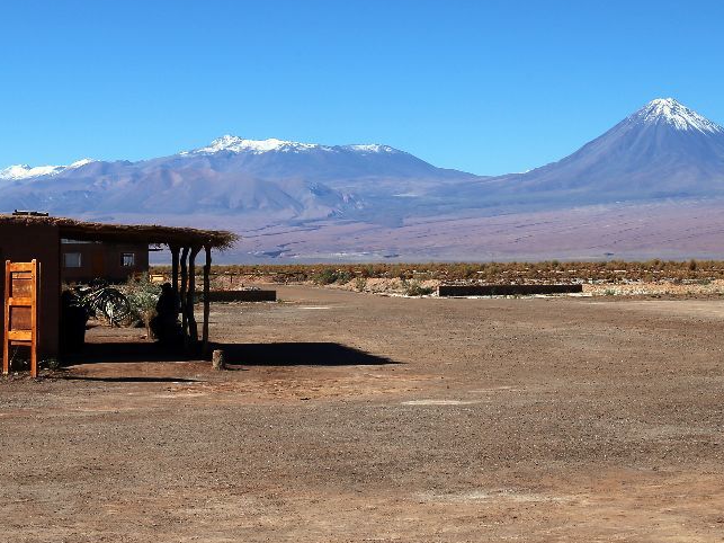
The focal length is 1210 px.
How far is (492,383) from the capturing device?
56.6ft

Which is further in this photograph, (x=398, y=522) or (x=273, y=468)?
(x=273, y=468)

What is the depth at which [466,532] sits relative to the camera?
814cm

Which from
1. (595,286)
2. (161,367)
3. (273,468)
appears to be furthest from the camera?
(595,286)

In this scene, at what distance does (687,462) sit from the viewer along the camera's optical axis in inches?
429

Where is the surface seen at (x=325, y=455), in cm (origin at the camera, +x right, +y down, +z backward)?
(-34, 170, -1121)

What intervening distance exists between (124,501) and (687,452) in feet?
17.6

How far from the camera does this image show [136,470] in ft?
34.0

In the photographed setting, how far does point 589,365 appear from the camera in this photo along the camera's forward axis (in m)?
19.9

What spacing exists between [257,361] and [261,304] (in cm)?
2101

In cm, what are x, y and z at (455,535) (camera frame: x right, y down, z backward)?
(61, 174, -804)

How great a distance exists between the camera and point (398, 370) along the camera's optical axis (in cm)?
1923

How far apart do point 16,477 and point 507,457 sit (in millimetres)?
4343

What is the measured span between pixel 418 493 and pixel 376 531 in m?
1.34

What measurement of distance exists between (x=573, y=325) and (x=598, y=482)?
20131 millimetres

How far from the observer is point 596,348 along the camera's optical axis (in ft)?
76.0

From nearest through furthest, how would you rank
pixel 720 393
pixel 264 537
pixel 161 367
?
pixel 264 537
pixel 720 393
pixel 161 367

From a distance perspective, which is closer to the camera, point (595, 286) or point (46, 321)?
point (46, 321)

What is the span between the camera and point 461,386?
16.8 m

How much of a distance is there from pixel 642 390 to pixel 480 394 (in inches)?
89.9

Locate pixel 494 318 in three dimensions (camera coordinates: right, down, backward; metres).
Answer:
(3.55, 1.25, -32.69)

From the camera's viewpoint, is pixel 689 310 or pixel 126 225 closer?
pixel 126 225

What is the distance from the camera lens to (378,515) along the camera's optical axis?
341 inches
